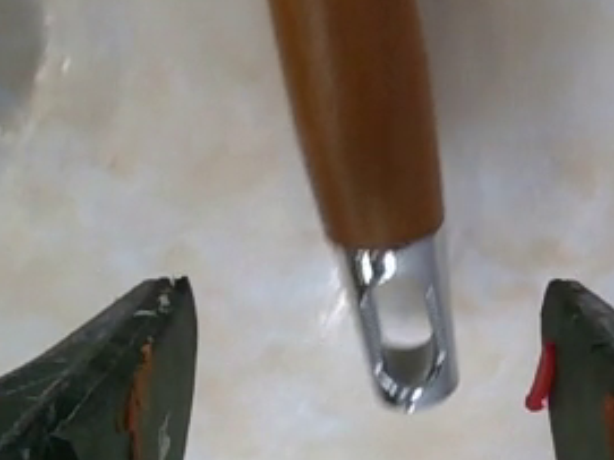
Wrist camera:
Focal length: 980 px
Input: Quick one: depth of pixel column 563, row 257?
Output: 204 millimetres
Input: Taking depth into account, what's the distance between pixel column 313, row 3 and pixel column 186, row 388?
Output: 65 millimetres
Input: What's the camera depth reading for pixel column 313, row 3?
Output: 160 millimetres
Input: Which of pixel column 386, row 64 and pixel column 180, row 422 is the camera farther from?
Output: pixel column 386, row 64
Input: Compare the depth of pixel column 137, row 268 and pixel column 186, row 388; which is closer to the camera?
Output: pixel column 186, row 388
